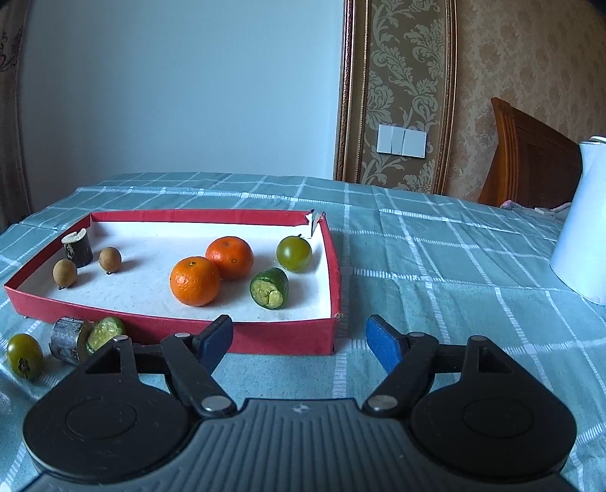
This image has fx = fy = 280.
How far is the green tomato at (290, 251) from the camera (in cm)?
26.5
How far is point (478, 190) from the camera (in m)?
0.974
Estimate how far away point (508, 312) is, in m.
0.231
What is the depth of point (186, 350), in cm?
7.9
